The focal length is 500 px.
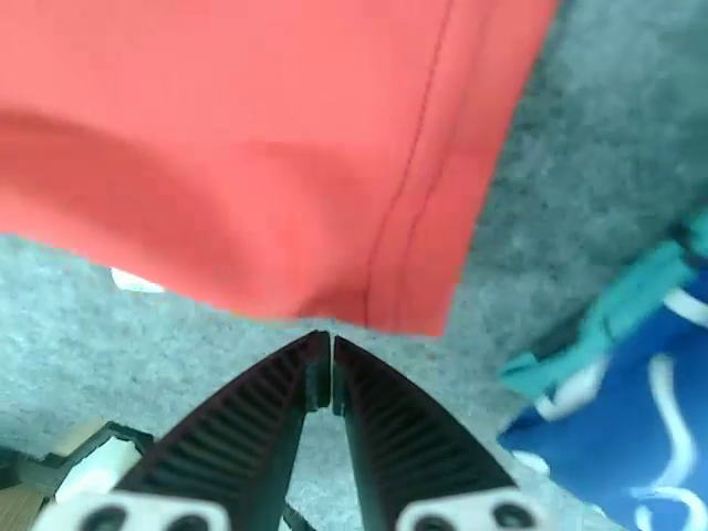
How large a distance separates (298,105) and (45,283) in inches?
4.50

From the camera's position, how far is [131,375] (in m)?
0.189

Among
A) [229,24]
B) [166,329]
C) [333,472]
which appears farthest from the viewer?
[333,472]

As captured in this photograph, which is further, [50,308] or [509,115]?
[50,308]

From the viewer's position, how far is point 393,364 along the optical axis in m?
0.162

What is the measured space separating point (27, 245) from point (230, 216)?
0.074m

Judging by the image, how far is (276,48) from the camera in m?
0.105

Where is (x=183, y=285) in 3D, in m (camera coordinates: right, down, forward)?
(-0.052, 0.006, 0.143)

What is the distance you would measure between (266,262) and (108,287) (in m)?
0.060

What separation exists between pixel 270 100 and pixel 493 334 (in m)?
0.090

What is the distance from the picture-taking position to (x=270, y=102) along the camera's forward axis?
112 millimetres

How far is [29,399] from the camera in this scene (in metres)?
0.213

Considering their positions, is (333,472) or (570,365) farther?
(333,472)

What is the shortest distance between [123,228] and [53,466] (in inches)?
6.88

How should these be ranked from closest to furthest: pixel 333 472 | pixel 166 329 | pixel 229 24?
pixel 229 24 < pixel 166 329 < pixel 333 472

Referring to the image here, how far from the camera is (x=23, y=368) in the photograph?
199mm

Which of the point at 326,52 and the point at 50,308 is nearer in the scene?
the point at 326,52

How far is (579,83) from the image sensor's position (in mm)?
100

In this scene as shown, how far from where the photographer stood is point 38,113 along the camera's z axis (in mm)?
124

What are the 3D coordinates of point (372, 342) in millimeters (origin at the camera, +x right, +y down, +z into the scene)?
(2, 24, 158)

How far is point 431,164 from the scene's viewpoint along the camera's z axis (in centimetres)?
11.5

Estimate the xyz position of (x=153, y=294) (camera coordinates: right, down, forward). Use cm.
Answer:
(-6.8, 0.9, 16.0)

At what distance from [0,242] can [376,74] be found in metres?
0.133
